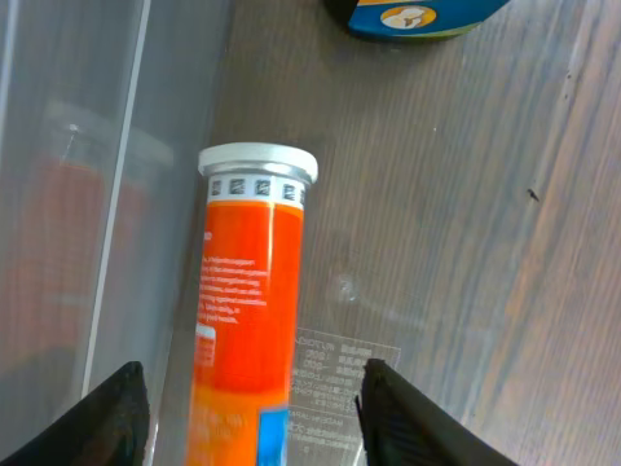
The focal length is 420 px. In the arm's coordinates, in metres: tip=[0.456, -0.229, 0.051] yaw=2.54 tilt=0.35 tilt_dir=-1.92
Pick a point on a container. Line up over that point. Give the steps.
Container: pixel (260, 175)
Where the gripper would land: (269, 308)
Gap right in the picture ≈ -0.001 m
Gap up in the picture ≈ 0.047 m
Picture right, in the arm's axes = (cos(yaw), sin(yaw)) = (cos(2.54), sin(2.54)) = (-0.824, 0.566)
Picture up, in the arm's axes = (-sin(yaw), cos(yaw)) = (-0.566, -0.824)
Move = gap right × picture right + gap up × picture up = -0.001 × (-0.824, 0.566) + 0.047 × (-0.566, -0.824) = (-0.026, -0.039) m
New position = tip + move = (0.456, -0.229) + (-0.026, -0.039) = (0.430, -0.268) m
Length of the move = √((-0.026)² + (-0.039)²) = 0.047 m
Lined up before moving (within 0.02 m)? 0.047 ≥ 0.02, so no
